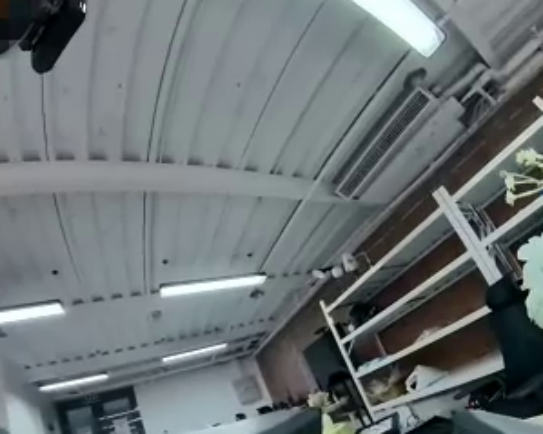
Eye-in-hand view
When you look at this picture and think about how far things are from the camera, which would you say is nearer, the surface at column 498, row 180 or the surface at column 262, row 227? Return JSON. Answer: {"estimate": "surface at column 498, row 180"}
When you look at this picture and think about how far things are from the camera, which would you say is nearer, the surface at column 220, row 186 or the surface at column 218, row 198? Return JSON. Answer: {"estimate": "surface at column 220, row 186"}
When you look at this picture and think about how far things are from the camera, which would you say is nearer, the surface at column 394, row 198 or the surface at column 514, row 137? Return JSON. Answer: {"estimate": "surface at column 514, row 137"}
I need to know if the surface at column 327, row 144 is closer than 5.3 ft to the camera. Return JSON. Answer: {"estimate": false}
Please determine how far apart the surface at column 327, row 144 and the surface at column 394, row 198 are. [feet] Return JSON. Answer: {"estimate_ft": 3.4}
